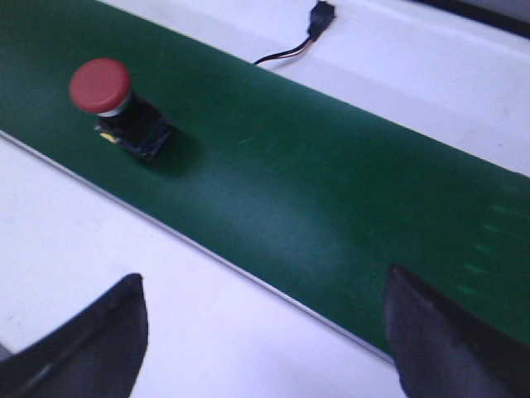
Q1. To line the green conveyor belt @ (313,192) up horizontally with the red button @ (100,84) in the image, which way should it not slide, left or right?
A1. Right

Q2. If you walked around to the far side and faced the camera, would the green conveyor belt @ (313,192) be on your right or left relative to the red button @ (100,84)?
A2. Left

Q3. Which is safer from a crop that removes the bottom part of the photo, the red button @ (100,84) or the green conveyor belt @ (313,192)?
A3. The red button

